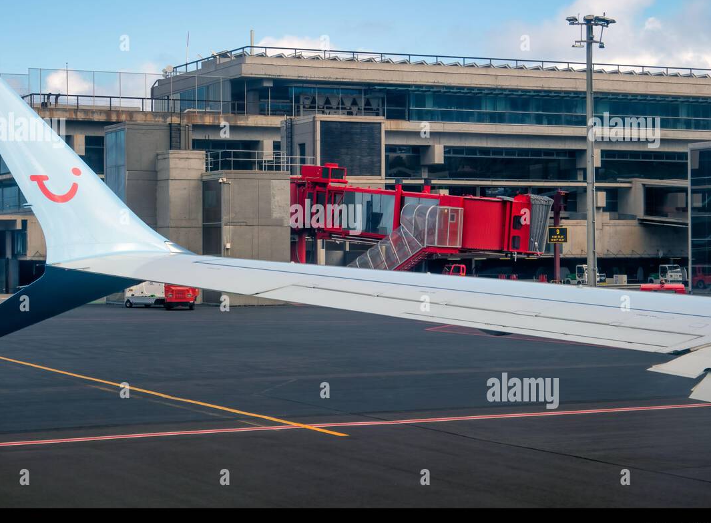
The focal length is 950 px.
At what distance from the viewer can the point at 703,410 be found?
825 inches

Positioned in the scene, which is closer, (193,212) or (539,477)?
(539,477)

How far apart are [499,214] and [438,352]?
1047 inches

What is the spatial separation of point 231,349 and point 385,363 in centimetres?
656

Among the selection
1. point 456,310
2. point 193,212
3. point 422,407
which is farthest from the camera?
point 193,212

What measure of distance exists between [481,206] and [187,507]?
4732 centimetres

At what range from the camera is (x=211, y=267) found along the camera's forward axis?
1071 cm

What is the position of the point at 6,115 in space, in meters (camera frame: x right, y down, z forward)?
(-3.81, -1.60, 10.21)

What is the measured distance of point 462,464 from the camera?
588 inches

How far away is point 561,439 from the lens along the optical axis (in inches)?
674

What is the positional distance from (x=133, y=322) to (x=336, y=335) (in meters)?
12.4

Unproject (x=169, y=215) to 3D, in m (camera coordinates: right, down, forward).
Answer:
(-12.49, -3.09, 63.17)

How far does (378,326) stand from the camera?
44445 mm

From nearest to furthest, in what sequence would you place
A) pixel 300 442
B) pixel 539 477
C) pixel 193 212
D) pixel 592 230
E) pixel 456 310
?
pixel 456 310 → pixel 539 477 → pixel 300 442 → pixel 592 230 → pixel 193 212

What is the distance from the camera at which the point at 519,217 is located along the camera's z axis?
59.0 meters

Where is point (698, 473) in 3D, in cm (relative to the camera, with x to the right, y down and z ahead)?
(517, 320, 1450)

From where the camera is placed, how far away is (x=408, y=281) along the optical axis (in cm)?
1018

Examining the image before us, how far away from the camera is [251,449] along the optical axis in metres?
16.0

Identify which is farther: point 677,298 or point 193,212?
point 193,212

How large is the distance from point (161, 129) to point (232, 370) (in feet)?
134

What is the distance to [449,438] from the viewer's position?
17.3 metres

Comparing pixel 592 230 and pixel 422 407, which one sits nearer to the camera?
pixel 422 407

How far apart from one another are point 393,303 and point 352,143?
7068cm
